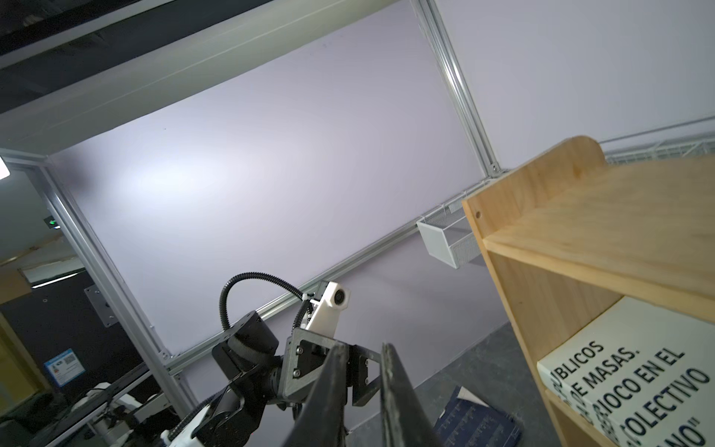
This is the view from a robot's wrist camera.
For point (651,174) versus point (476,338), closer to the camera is point (651,174).
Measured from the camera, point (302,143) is 68.0 centimeters away.
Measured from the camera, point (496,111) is 68.1 centimeters away.
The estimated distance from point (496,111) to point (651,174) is 48.0 centimeters.
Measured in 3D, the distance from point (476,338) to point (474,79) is 71.9 centimeters.
